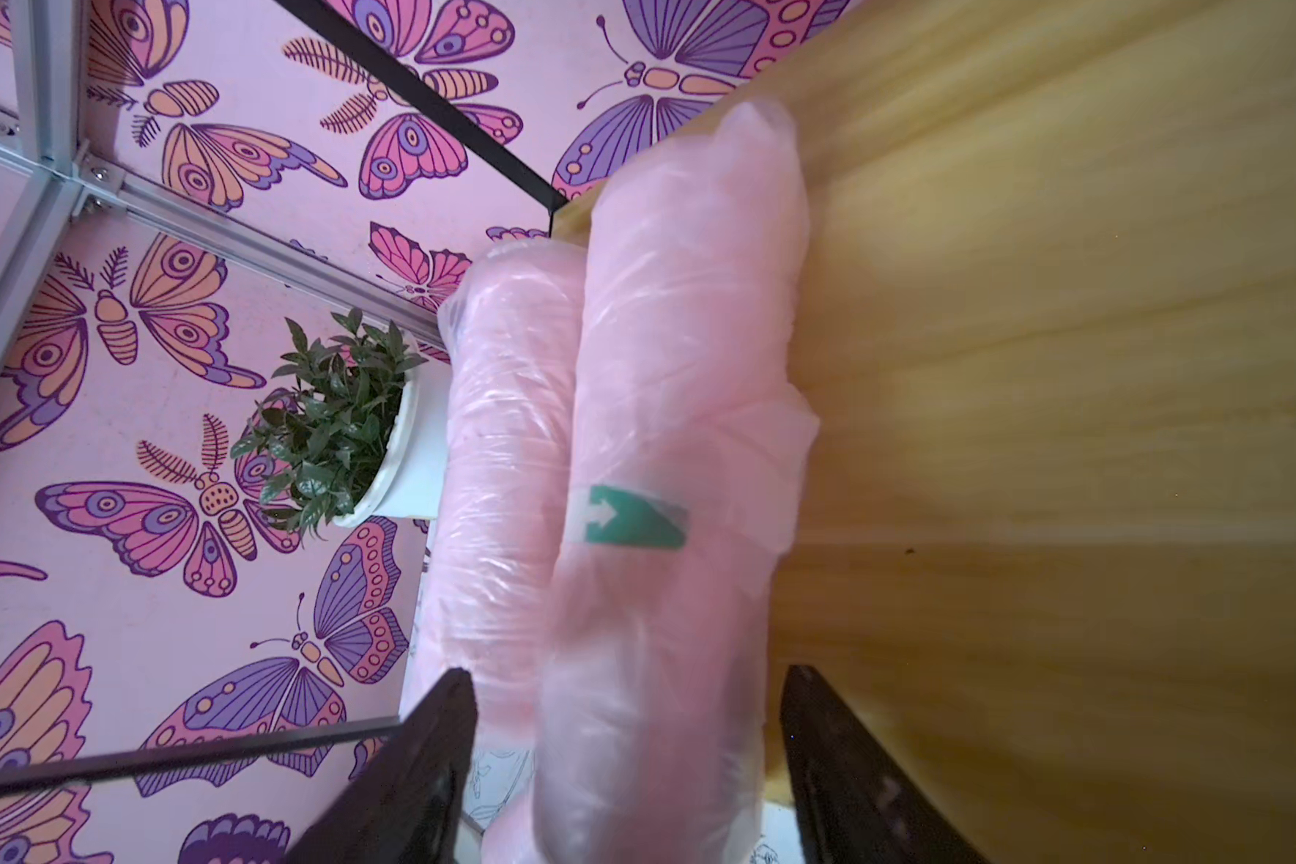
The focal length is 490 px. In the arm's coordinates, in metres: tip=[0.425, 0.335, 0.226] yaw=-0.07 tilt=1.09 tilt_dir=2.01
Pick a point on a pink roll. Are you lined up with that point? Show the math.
Pink roll: pixel (508, 322)
Where the gripper would land, going straight down: (734, 689)
Offset right in the image ≈ -0.040 m
Offset up in the image ≈ 0.093 m
Image right, in the arm's axes = (cos(yaw), sin(yaw)) = (cos(-0.07), sin(-0.07)) = (0.998, -0.070)
Image up, in the arm's axes = (-sin(yaw), cos(yaw)) = (0.070, 0.998)
Move = offset right × image right + offset up × image up = -0.040 × (0.998, -0.070) + 0.093 × (0.070, 0.998) = (-0.033, 0.096) m
Target = tip + move = (0.425, 0.335) + (-0.033, 0.096) = (0.392, 0.431) m
Length of the move = √((-0.033)² + 0.096²) = 0.102 m
Lined up (within 0.02 m)? 0.102 ≥ 0.02, so no
